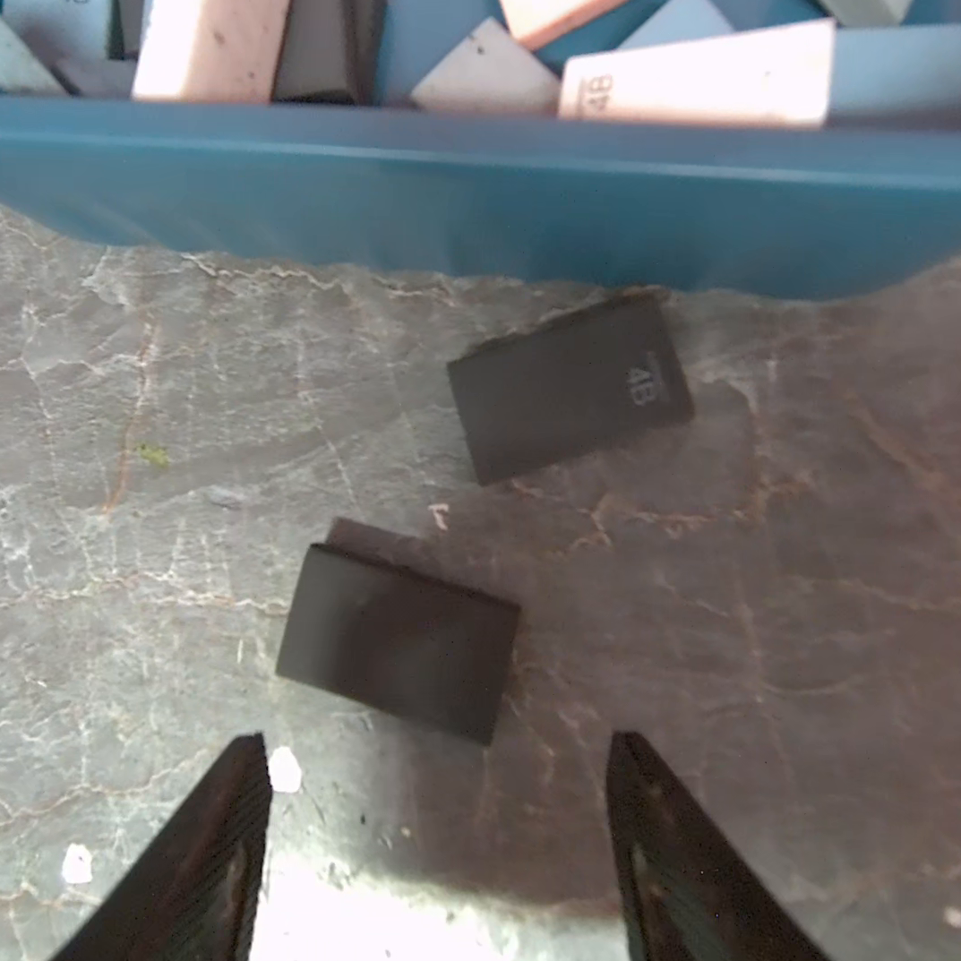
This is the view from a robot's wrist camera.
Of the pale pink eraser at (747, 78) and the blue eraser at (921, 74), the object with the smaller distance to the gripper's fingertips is the pale pink eraser.
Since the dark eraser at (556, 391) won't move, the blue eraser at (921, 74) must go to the left in the image to meet it.
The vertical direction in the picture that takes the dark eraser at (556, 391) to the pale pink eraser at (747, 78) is up.
